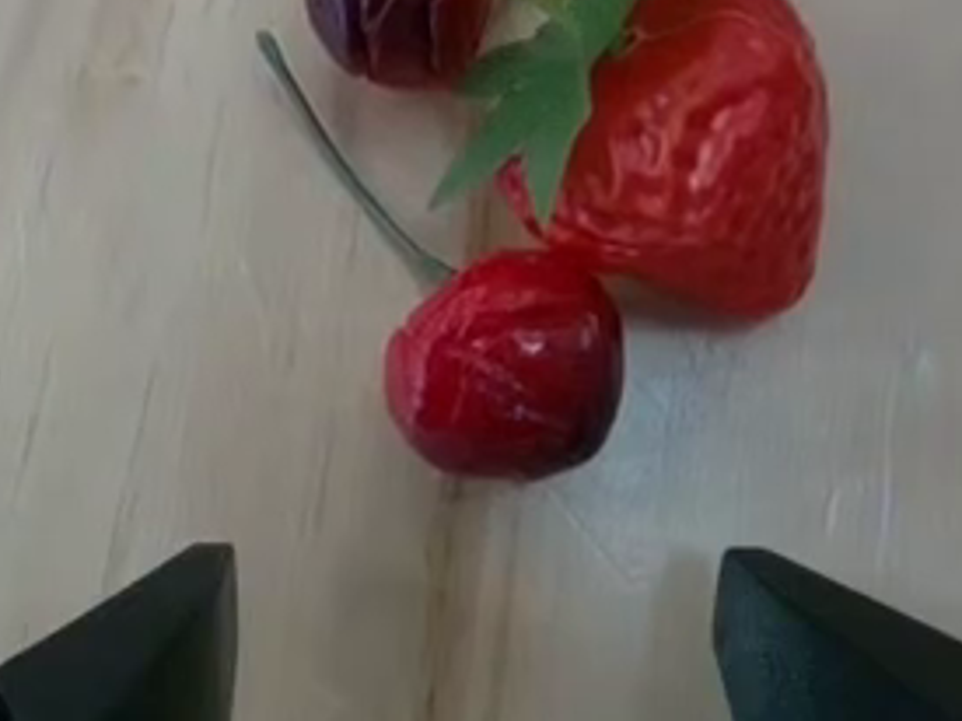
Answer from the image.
If this photo were flipped top-to-bottom, on which side of centre would the strawberry near (652, 138) be: left or right?
Options: right | left
right
Of the red cherry near (501, 355) or the strawberry near (652, 138), which one would someone be wrong to call the one on the left in this photo?
Options: the red cherry | the strawberry
the strawberry
Viewing this photo on a small screen that starts at the top and scrolls down, which of the red cherry near (501, 355) or the strawberry near (652, 138) comes into view last?
Options: the red cherry | the strawberry
the red cherry
